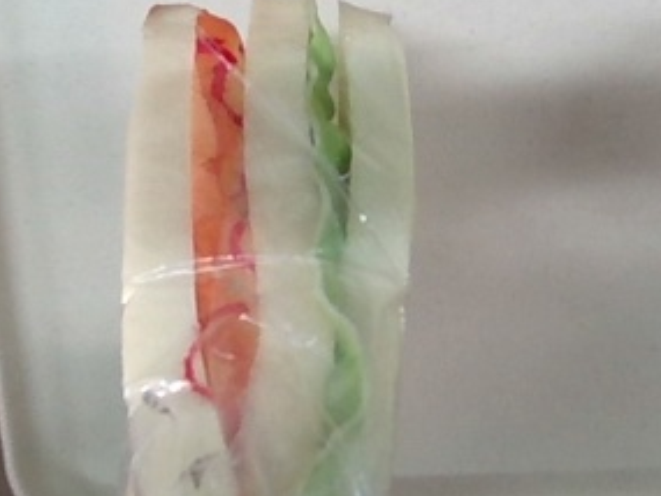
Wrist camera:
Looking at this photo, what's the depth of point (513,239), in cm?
I'd estimate 26.7 centimeters.

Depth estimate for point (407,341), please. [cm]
About 27.8 centimeters.

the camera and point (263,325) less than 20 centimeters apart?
Yes.

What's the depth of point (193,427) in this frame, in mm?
114 millimeters from the camera.

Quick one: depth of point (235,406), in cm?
11.4 centimeters.

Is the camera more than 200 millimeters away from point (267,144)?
No.

